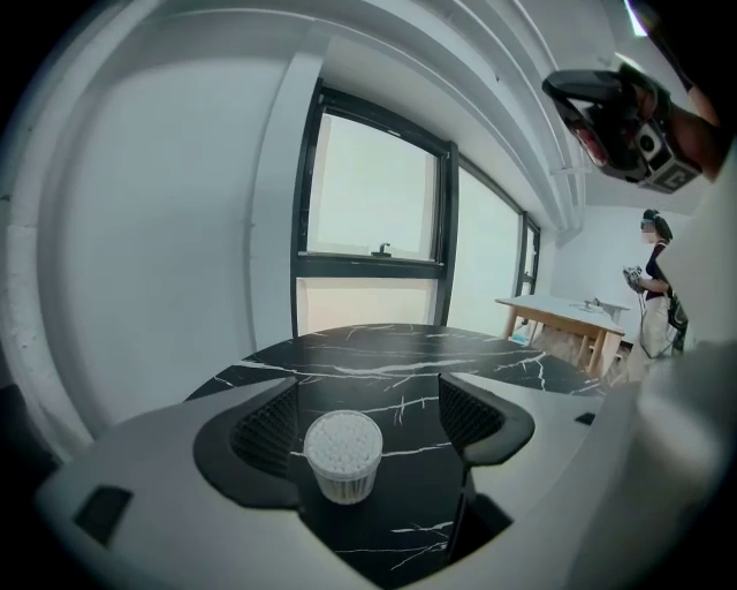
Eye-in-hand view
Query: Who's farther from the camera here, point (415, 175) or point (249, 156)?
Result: Point (415, 175)
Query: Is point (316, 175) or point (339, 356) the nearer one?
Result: Point (339, 356)
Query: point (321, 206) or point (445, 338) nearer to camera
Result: Point (445, 338)
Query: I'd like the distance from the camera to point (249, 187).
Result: 30.4 centimeters
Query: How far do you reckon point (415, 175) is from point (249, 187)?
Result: 90.8 centimeters
